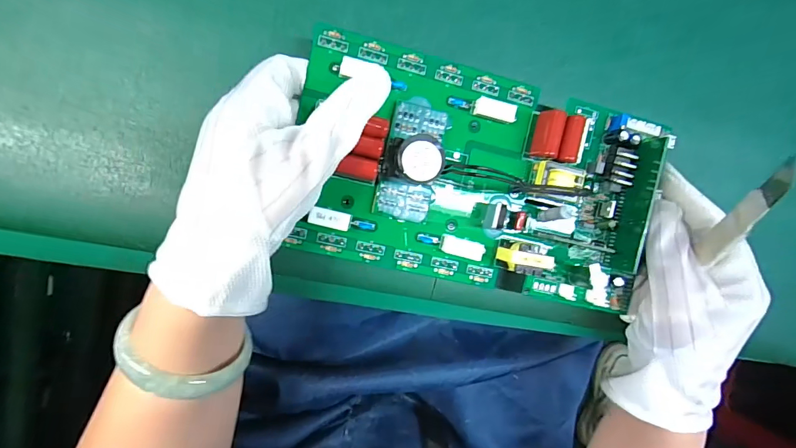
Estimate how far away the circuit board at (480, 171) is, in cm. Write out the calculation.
Edges: (297, 112), (658, 193)
Real span: about 21.1 cm
Span in pixels = sqrt((658 - 297)^2 + (193 - 112)^2) = 370 px
Focal length: about 410 px
Depth = focal length * real span / span in pixels = 410 * 21.1 / 370 = 23.4 cm
